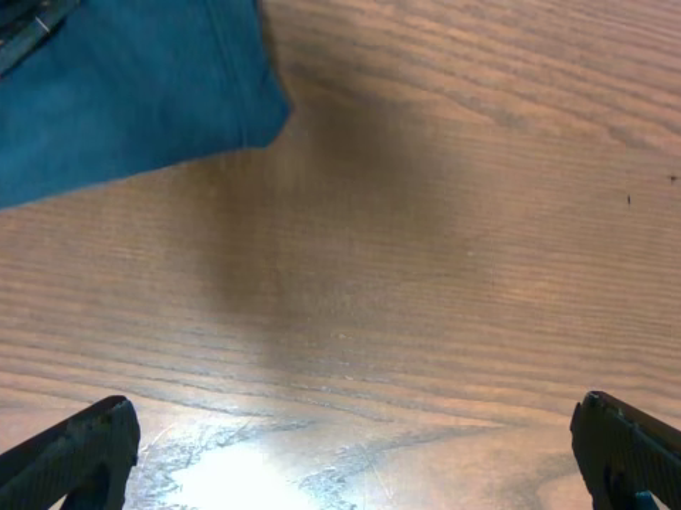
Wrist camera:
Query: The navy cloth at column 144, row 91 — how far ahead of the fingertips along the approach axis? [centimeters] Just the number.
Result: 13.8
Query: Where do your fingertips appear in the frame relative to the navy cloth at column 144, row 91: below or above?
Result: below
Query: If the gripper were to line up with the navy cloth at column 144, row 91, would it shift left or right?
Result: left
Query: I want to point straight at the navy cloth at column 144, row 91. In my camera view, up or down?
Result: up
